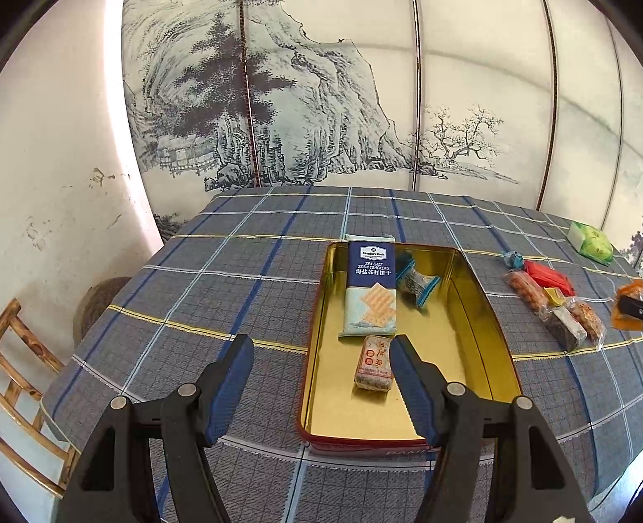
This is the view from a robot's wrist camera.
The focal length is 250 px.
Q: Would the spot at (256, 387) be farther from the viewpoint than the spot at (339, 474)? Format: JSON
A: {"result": true}
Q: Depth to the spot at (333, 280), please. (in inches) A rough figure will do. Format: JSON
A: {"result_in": 13}
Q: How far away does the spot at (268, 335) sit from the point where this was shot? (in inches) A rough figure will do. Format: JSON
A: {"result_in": 10}
